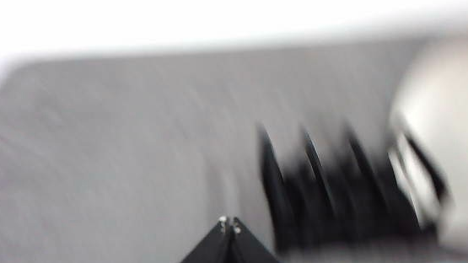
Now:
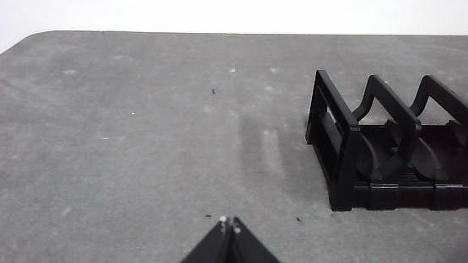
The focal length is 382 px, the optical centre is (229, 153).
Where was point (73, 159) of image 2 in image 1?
[68, 219]
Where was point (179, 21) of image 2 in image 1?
[148, 41]
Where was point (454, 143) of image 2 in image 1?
[376, 176]
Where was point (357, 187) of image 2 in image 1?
[291, 233]
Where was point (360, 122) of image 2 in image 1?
[305, 154]
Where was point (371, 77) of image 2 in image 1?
[304, 131]
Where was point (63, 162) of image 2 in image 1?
[60, 223]
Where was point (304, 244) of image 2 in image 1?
out of view
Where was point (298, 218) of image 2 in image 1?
hidden
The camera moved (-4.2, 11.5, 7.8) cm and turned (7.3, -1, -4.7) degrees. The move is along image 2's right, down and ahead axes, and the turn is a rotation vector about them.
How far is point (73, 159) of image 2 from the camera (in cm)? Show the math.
Match in image 1: (68, 219)
Lens distortion: small
Corrected for the turn = (68, 219) rotated by (-7.3, 1, 4.7) degrees = (64, 256)
Parallax in y = 256 − 159 = 97 px
Pixels from centre = 256 − 153 = 103 px
Depth = (focal length × move down − pixels from centre × move ahead) ÷ parallax = (382 × 11.5 − 103 × 7.8) ÷ 97 = (4393 − 803.4) ÷ 97 = 3589.6 ÷ 97 = 37.0 cm
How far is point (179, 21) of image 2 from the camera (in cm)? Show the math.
Match in image 1: (148, 41)
Lens distortion: small
Corrected for the turn = (148, 41) rotated by (-7.3, 1, 4.7) degrees = (164, 87)
Parallax in y = 87 − 21 = 66 px
Pixels from centre = 87 − 153 = -66 px
Depth = (focal length × move down − pixels from centre × move ahead) ÷ parallax = (382 × 11.5 − (-66) × 7.8) ÷ 66 = (4393 − (-514.8)) ÷ 66 = 4907.8 ÷ 66 = 74.4 cm
